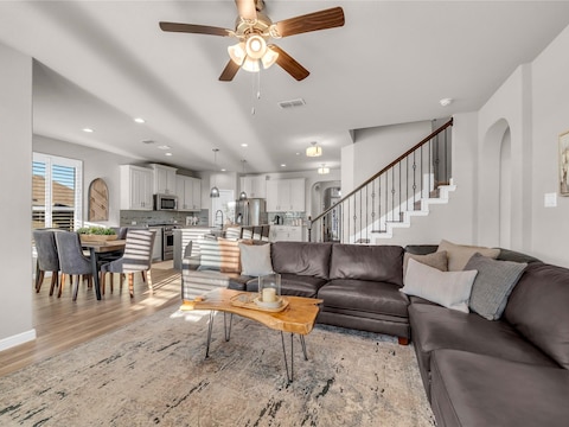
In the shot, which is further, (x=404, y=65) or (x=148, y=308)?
(x=148, y=308)

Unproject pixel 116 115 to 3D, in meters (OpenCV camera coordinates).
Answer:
(-2.42, -1.40, 3.97)

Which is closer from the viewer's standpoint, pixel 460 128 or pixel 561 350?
pixel 561 350

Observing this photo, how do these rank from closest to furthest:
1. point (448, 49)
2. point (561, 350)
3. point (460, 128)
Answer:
1. point (561, 350)
2. point (448, 49)
3. point (460, 128)

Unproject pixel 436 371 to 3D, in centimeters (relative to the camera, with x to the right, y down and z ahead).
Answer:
(78, 82, 153)

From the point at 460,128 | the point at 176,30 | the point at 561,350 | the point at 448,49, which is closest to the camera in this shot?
the point at 561,350

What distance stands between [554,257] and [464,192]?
5.77ft

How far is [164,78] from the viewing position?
115 inches

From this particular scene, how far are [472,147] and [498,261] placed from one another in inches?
94.7

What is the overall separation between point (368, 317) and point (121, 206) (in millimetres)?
5989

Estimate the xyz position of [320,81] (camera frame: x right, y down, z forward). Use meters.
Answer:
(0.37, -1.42, 3.11)

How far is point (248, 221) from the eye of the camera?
8789 millimetres

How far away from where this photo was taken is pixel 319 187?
9.19 metres

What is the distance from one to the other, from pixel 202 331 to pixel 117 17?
2.72 metres

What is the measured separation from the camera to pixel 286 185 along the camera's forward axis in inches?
345

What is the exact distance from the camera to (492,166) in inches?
154

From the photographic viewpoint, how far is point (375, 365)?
7.37 ft

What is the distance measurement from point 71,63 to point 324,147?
4.51 meters

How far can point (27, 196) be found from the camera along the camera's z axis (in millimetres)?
2527

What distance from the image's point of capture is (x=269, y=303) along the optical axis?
214 centimetres

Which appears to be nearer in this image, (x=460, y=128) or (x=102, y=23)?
(x=102, y=23)

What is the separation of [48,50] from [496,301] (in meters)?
4.14

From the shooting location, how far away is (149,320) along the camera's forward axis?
9.96 feet
